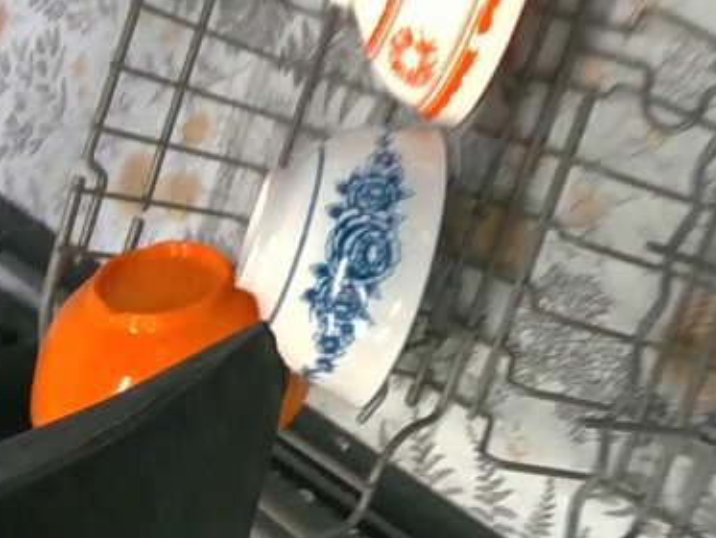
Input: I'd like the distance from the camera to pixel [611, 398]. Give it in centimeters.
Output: roughly 32.3 cm
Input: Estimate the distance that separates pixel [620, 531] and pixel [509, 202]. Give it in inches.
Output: roughly 5.7 in
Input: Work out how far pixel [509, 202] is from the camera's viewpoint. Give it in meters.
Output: roughly 0.359 m
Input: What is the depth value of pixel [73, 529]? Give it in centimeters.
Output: roughly 8.8 cm
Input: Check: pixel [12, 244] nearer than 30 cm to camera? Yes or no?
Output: no
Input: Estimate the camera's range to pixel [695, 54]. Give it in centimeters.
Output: roughly 31.0 cm
